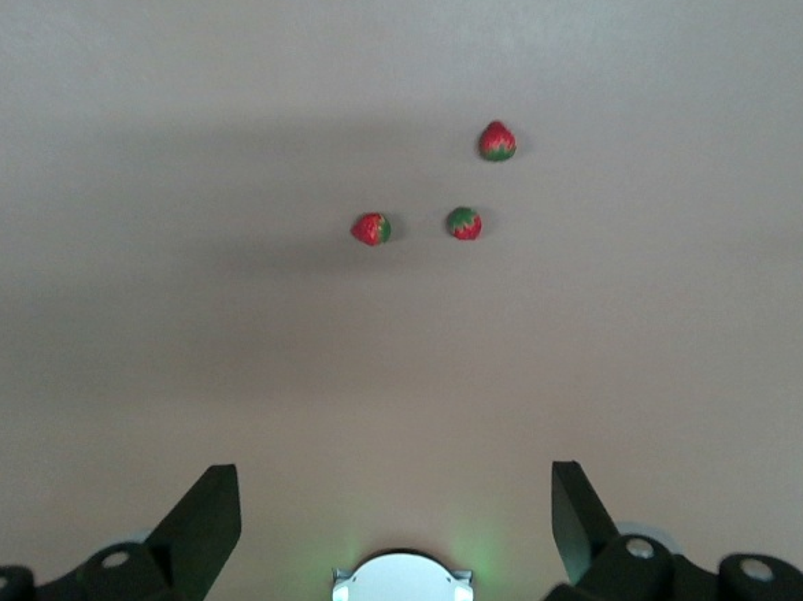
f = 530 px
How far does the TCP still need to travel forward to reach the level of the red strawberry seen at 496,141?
About 0.345 m along the axis.

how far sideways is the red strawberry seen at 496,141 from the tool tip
Maybe 0.075 m to the right.

